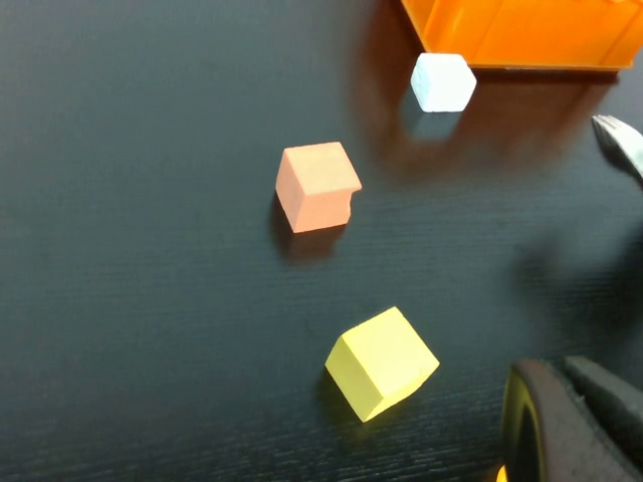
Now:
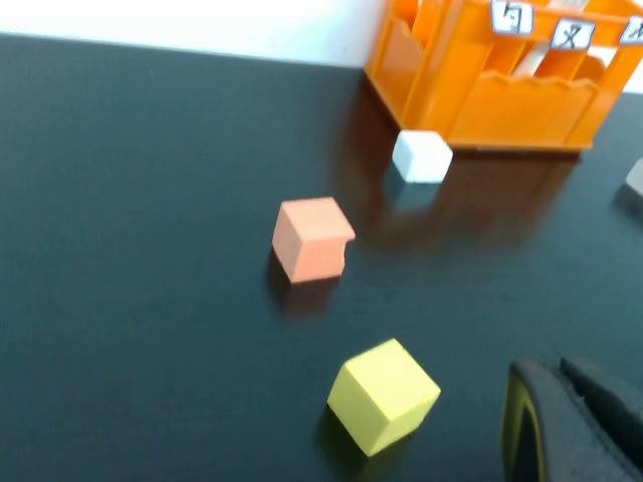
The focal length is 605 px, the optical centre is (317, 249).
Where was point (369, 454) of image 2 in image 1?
[364, 420]
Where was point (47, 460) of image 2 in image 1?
[46, 425]
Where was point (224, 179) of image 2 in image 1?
[227, 111]
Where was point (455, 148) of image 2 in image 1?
[481, 69]
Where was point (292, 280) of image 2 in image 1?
[295, 230]
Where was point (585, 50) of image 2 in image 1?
out of view
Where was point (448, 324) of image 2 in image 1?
[455, 278]
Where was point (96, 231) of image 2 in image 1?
[91, 175]
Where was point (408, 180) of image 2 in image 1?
[425, 110]
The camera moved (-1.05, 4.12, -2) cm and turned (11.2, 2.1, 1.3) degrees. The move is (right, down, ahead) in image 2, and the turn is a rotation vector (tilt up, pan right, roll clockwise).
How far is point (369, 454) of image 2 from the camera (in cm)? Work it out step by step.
Match in image 1: (364, 420)
Lens distortion: small
Without the rotation = (364, 420) rotated by (-11.2, -2.1, -1.3) degrees = (350, 555)
Shift in y = 555 − 454 = 101 px
Pixels from centre = 555 − 249 = 306 px
Depth = (focal length × move down − pixels from centre × move ahead) / shift = (605 × 4.12 − 306 × (-2)) / 101 = (2492.6 − (-612)) / 101 = 3104.6 / 101 = 30.7 cm
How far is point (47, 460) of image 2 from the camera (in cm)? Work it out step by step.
Match in image 1: (46, 425)
Lens distortion: small
Without the rotation = (46, 425) rotated by (-11.2, -2.1, -1.3) degrees = (1, 575)
Shift in y = 575 − 460 = 115 px
Pixels from centre = 575 − 249 = 326 px
Depth = (focal length × move down − pixels from centre × move ahead) / shift = (605 × 4.12 − 326 × (-2)) / 115 = (2492.6 − (-652)) / 115 = 3144.6 / 115 = 27.3 cm
